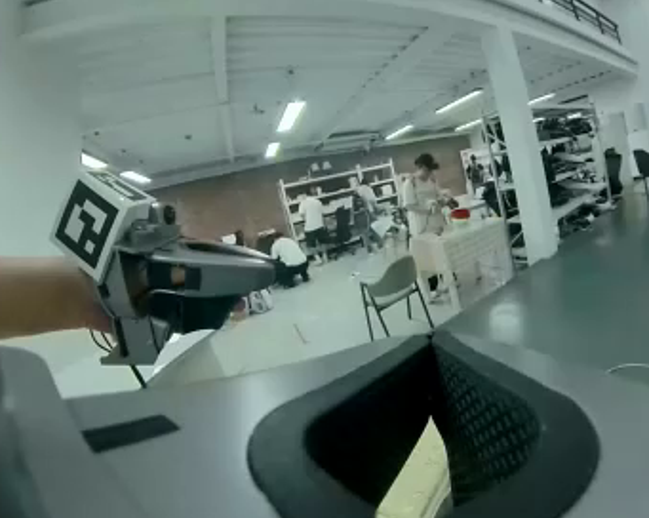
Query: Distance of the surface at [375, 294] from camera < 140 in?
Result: yes
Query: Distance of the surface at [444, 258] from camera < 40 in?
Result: no
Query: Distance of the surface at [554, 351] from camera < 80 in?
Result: yes
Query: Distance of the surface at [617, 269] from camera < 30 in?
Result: no
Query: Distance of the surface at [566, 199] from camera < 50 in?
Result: no
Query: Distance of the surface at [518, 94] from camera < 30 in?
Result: no
